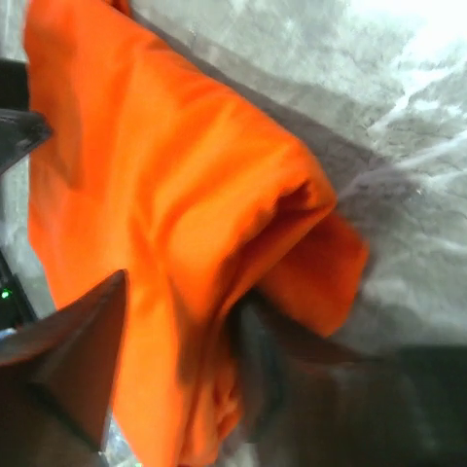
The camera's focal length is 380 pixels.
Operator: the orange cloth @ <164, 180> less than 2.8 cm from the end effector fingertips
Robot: Nope
